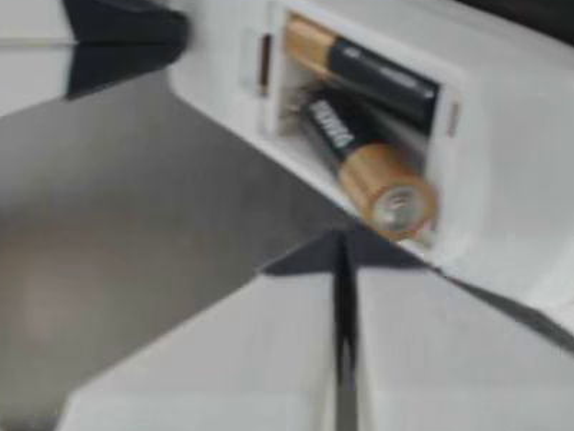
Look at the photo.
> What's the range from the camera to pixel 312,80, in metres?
Maybe 0.213 metres.
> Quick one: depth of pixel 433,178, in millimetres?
It's 173 millimetres away.
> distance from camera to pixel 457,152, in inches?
6.5 inches from the camera.
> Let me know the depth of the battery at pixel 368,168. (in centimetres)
Roughly 17.7 centimetres.
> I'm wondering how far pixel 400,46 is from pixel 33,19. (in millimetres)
Just about 87 millimetres.
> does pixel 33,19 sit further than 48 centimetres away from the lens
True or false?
False
